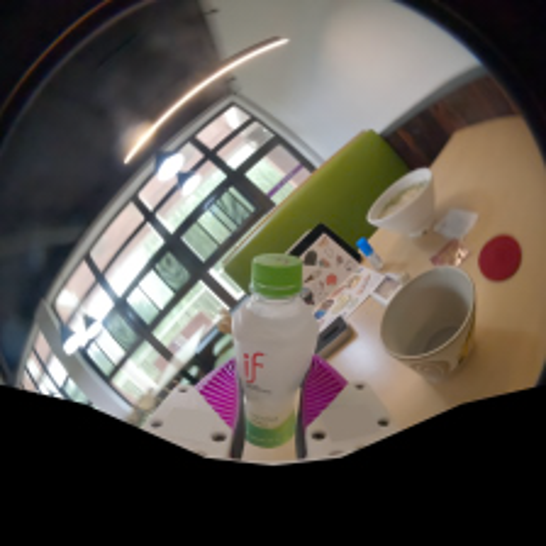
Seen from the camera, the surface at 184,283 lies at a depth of 298.8 cm.
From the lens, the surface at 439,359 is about 11.7 cm away.
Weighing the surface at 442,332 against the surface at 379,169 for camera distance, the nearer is the surface at 442,332.
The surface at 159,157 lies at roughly 158.9 cm from the camera.
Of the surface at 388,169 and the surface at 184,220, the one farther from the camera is the surface at 184,220.
